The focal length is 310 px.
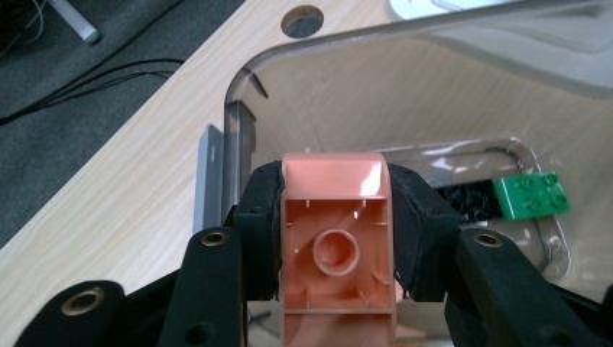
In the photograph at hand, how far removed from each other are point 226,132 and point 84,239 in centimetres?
24.3

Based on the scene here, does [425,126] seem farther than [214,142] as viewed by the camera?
Yes

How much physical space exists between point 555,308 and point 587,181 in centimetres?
26.9

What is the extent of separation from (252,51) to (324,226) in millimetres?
313

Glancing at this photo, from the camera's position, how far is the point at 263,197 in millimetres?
82

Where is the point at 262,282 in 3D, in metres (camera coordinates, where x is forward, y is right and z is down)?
(0.078, -0.011, 0.027)

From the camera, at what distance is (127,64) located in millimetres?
1306

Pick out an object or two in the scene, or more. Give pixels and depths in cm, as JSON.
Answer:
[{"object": "green brick", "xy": [531, 195], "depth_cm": 22.9}, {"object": "salmon-pink building brick", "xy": [336, 242], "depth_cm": 9.2}]

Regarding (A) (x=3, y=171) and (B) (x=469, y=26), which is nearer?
(B) (x=469, y=26)

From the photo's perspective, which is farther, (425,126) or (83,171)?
(83,171)

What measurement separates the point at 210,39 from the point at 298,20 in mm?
108

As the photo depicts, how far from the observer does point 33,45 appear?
1.461 m

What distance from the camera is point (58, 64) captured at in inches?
54.56

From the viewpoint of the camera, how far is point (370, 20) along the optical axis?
34.2 cm

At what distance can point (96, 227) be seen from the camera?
31.3 cm

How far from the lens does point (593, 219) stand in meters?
0.238

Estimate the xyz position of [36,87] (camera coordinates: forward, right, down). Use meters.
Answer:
(1.360, -1.178, -0.378)

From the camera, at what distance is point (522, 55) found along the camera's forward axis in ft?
0.920
